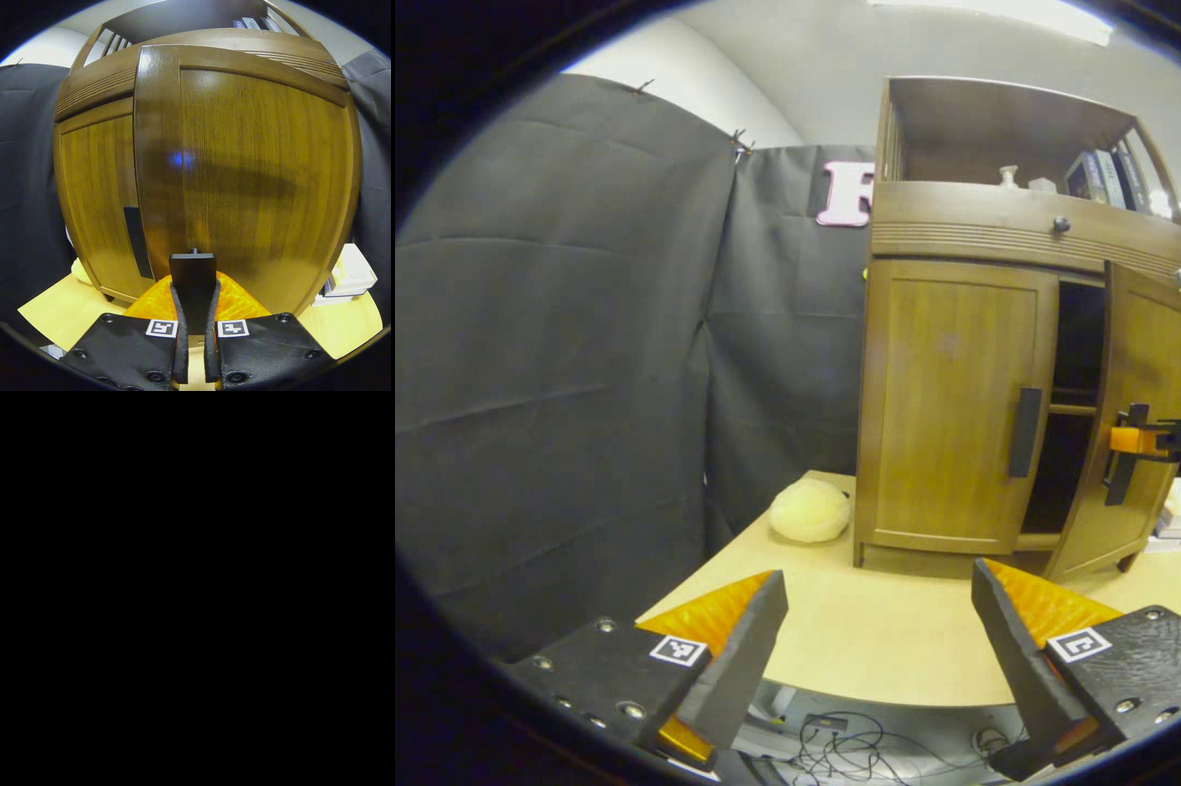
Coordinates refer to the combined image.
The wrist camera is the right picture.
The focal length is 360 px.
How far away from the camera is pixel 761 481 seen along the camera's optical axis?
1285 mm

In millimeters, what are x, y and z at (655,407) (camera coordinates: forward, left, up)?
(1005, 407, -49)

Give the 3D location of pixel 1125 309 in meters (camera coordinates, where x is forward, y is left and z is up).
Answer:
(0.255, -0.390, 0.120)

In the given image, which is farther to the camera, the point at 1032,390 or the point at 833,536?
the point at 833,536

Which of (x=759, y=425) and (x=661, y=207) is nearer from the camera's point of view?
(x=661, y=207)

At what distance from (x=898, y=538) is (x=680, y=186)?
130.2cm

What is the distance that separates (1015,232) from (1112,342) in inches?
10.17

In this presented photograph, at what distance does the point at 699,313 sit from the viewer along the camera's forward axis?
1.154m

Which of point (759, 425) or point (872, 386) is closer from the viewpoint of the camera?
point (872, 386)

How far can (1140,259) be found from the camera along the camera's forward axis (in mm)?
304

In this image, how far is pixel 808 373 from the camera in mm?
1177

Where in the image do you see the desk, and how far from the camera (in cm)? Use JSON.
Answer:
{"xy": [874, 644], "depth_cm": 40.2}

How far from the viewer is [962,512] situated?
50.6cm

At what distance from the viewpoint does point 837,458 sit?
119.5cm

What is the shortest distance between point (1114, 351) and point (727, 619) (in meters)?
0.456

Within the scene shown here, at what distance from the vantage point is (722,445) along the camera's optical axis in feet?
4.261

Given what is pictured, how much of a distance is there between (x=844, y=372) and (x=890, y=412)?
626mm

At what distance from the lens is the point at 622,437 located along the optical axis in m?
0.893
